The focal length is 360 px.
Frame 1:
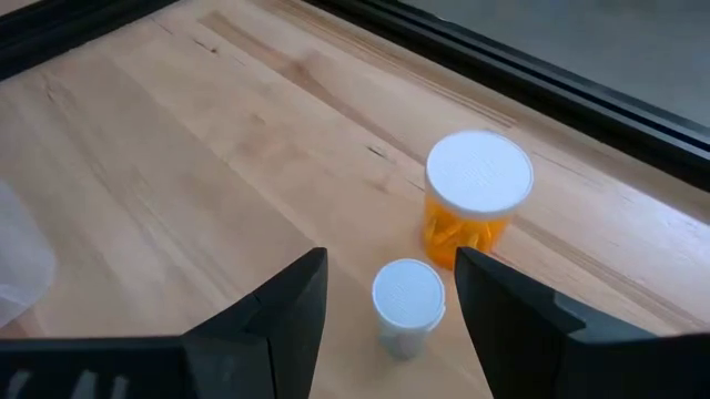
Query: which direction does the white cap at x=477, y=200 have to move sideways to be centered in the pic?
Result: left
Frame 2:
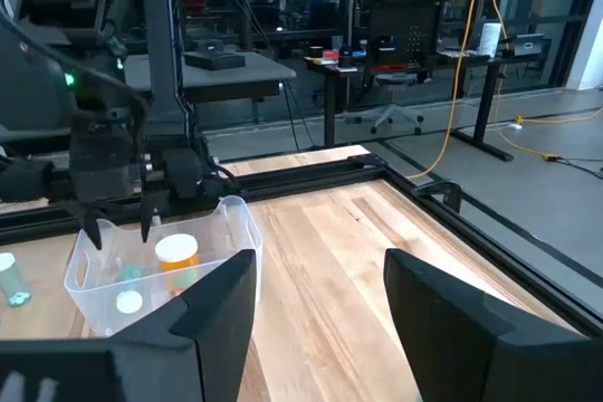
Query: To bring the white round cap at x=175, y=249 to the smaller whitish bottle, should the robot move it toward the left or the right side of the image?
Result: left
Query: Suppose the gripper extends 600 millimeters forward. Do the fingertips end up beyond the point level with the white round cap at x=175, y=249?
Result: yep
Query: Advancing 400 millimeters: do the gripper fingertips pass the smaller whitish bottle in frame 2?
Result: yep
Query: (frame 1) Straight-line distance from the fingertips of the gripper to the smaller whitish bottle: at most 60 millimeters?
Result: yep
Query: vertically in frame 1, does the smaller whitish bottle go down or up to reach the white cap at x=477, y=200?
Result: up
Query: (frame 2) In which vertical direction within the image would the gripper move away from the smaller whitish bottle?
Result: up
